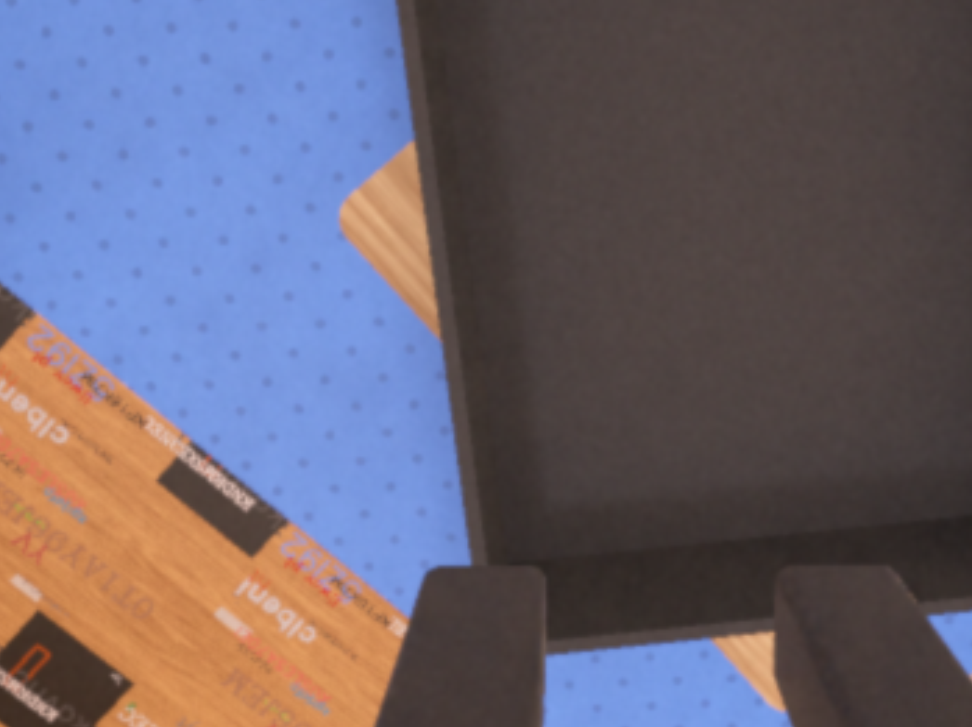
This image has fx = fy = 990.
What forward advance puts the fingertips level with the bin @ x=750, y=171?
Options: 54.1 centimetres | 25.9 centimetres | 236.3 centimetres | 113.0 centimetres
25.9 centimetres
Work out how far the surface at x=926, y=84 is from the camera's viewpoint.
Options: 73.9 centimetres | 35.8 centimetres
35.8 centimetres
How much should the hand move in the plane perpendicular to the gripper's axis to point right at the bin @ x=750, y=171?
Options: 5.6 centimetres to the left, 3.8 centimetres up | 5.6 centimetres to the right, 3.8 centimetres up | 5.6 centimetres to the left, 3.8 centimetres down | 5.6 centimetres to the right, 3.8 centimetres down
5.6 centimetres to the right, 3.8 centimetres up
Is the surface at x=926, y=84 located on the left relative to the gripper in this image?
Options: No | Yes
No
how far up or down should you move the gripper, in its own frame, to line up on the surface at x=926, y=84?
Options: 6.9 centimetres down | 6.9 centimetres up
6.9 centimetres up
